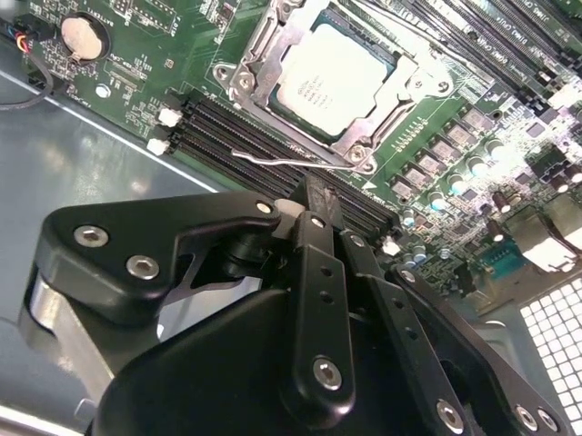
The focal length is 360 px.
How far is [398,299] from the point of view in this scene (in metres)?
0.095

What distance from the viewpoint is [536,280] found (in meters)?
0.212

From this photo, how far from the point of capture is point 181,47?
180mm

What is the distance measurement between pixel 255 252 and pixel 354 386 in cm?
5.4

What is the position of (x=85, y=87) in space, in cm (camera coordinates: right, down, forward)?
(-11.4, -7.2, 20.0)

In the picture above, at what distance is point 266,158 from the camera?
0.211 meters

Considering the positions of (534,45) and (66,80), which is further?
(66,80)

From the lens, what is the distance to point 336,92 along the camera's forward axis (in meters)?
0.177

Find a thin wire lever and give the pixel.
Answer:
(283, 163)

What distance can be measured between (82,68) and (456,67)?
0.194 meters

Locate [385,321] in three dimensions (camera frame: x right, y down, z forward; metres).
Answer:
(0.023, 0.025, 0.085)

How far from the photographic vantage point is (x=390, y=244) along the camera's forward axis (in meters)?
0.223

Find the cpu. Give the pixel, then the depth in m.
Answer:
(329,74), 0.172 m

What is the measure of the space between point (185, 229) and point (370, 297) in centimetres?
5.1

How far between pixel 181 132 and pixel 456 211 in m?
0.170

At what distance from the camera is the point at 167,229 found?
8.3 cm

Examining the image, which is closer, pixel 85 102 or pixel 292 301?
pixel 292 301

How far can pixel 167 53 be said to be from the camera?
0.183 meters

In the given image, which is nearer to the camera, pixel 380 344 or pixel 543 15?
pixel 380 344
